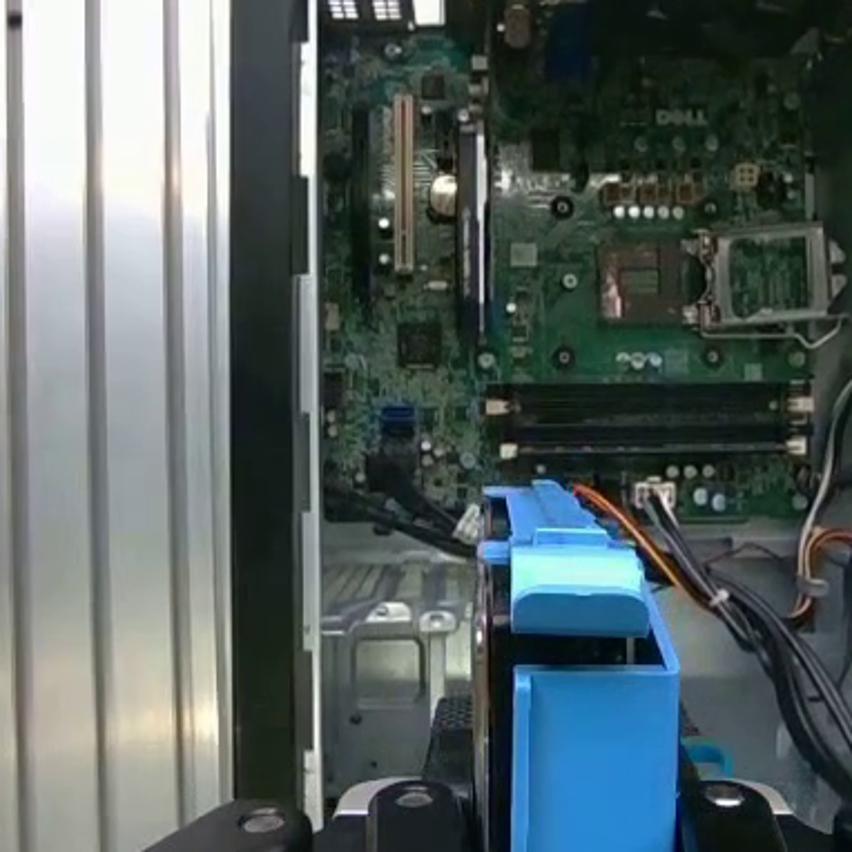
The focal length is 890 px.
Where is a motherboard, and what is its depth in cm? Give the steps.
Position in the image: (578, 266)
Endpoints: (573, 59), (573, 478)
Size in pixels = 478 - 59 = 419 px
Actual size ≈ 20.7 cm
Distance from the camera = focal length × actual size / size in pixels = 890 × 20.7 / 419 = 44.0 cm
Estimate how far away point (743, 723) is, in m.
0.458
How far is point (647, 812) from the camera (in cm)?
10.7
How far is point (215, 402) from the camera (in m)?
0.451
